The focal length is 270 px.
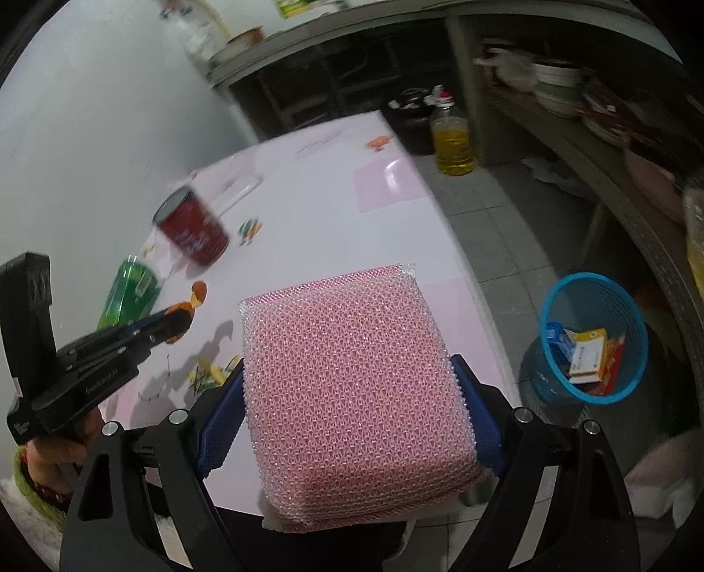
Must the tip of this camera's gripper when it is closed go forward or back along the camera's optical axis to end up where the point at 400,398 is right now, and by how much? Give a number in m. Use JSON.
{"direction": "back", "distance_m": 0.043}

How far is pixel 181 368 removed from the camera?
225 millimetres

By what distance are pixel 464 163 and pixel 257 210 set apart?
939 millimetres

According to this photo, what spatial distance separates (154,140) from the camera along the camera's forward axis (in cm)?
55.2

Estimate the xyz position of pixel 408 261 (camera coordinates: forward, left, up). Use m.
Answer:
(0.206, -0.045, 0.024)

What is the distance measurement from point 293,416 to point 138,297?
0.36m

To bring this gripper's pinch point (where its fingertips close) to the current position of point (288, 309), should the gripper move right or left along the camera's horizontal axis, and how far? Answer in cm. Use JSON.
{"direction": "left", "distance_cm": 2.7}

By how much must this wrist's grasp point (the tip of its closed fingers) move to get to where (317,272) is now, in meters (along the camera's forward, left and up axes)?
(0.104, 0.029, 0.054)

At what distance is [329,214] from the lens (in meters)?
0.28

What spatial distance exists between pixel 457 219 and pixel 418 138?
48.9cm

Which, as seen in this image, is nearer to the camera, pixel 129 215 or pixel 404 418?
pixel 404 418

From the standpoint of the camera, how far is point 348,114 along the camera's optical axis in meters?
1.27

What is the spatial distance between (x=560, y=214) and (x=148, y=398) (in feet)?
3.70

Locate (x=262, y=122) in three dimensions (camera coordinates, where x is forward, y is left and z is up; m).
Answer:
(1.163, 0.458, 0.885)

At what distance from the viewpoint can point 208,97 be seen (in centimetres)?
80.5

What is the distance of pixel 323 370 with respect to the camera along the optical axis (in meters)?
0.09

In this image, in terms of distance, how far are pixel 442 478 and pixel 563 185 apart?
1100 mm

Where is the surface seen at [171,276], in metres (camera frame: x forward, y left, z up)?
(0.338, 0.263, 0.023)

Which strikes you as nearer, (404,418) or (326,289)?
(404,418)

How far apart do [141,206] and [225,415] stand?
710 mm

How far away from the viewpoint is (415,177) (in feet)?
0.88

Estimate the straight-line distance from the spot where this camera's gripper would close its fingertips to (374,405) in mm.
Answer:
44

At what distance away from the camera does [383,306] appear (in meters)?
0.11

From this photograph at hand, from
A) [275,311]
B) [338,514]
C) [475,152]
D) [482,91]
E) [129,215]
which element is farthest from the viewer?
[475,152]

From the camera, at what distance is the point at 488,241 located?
2.488ft

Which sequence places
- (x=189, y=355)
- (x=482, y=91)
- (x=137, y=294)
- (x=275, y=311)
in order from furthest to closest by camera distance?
1. (x=482, y=91)
2. (x=137, y=294)
3. (x=189, y=355)
4. (x=275, y=311)

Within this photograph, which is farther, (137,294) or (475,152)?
(475,152)
